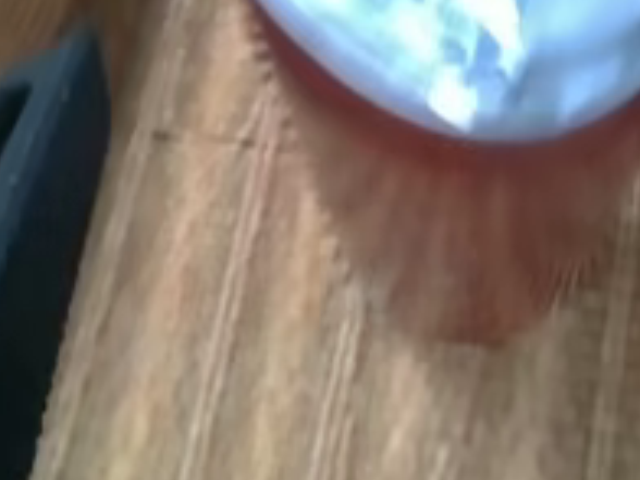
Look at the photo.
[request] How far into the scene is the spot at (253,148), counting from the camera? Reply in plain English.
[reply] The distance between the camera and the spot at (253,148) comes out to 25.6 cm.
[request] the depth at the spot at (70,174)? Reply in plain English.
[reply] Looking through the camera, the spot at (70,174) is about 12.3 cm away.
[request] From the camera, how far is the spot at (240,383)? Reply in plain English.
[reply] From the lens, the spot at (240,383) is about 24.4 cm away.
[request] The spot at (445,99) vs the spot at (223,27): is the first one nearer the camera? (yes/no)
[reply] Yes
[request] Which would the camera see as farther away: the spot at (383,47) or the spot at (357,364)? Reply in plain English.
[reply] When the spot at (383,47) and the spot at (357,364) are compared by camera distance, the farther is the spot at (357,364).
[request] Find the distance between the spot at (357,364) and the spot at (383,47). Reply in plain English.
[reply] The straight-line distance between the spot at (357,364) and the spot at (383,47) is 15.1 cm.
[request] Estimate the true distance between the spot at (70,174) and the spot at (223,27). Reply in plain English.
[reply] As the crow flies, the spot at (70,174) to the spot at (223,27) is 14.8 cm.
